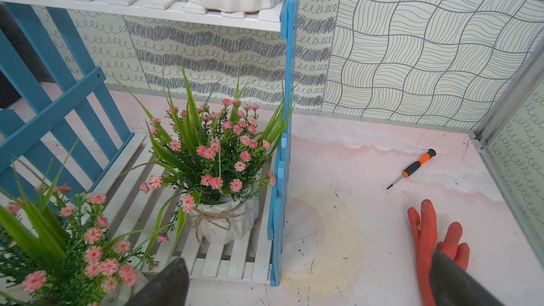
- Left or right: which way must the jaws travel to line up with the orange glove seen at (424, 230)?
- right
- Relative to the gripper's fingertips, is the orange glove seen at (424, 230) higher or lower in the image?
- higher
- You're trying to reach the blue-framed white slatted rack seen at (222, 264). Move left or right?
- left
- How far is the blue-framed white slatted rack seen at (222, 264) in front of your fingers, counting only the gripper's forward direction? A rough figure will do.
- about 6in
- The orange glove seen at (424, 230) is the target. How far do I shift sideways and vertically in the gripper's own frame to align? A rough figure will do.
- 7in to the right / 7in down
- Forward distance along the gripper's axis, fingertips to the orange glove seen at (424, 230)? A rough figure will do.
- about 8in
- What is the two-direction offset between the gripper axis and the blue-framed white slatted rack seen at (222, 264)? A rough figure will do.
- 4in to the left / 8in down
